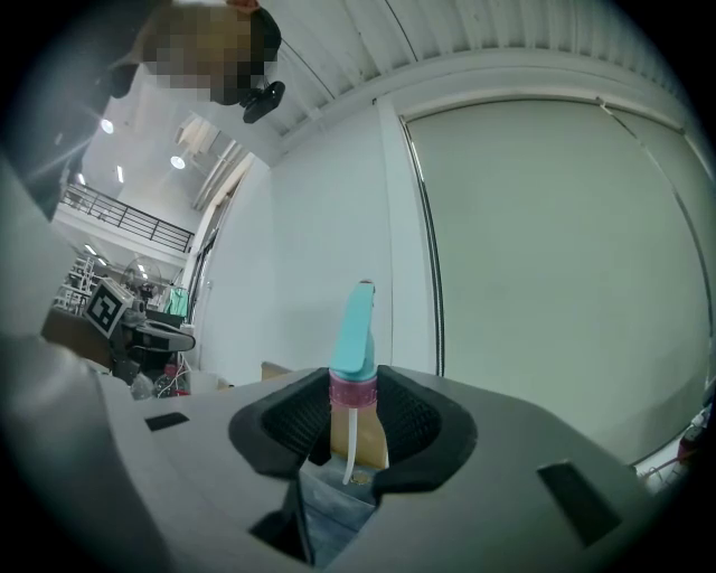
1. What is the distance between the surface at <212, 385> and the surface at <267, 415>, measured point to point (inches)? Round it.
roughly 52 in
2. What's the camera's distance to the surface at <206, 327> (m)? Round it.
I'd say 1.27 m.
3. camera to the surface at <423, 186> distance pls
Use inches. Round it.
It's roughly 27 in from the lens.
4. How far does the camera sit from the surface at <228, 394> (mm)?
60 mm, roughly.
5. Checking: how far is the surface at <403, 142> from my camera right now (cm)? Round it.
Approximately 57 cm.
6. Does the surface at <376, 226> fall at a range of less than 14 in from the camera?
No
